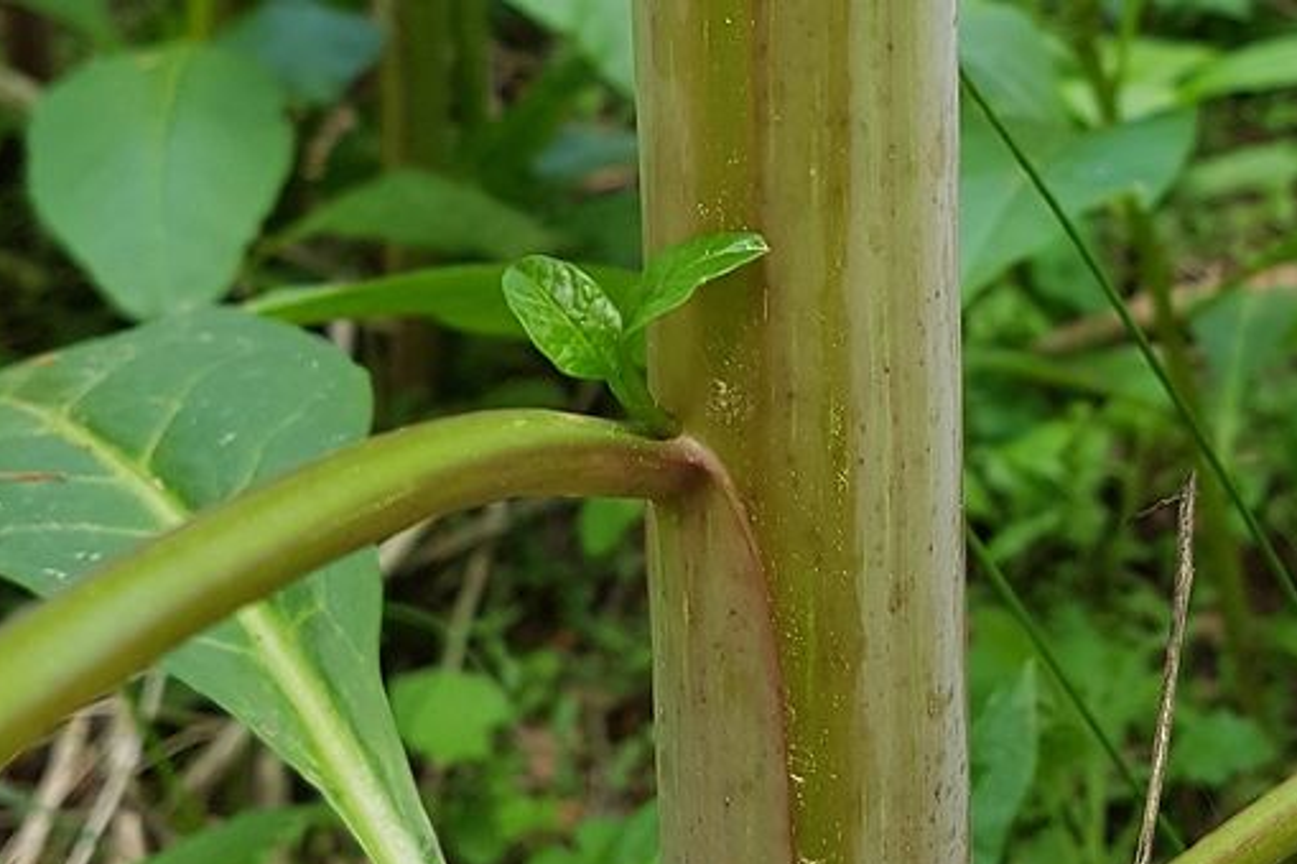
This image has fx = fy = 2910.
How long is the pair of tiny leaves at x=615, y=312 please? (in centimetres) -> 2.2
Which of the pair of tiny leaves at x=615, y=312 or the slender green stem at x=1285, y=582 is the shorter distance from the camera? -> pair of tiny leaves
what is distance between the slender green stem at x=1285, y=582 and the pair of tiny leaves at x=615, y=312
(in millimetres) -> 115
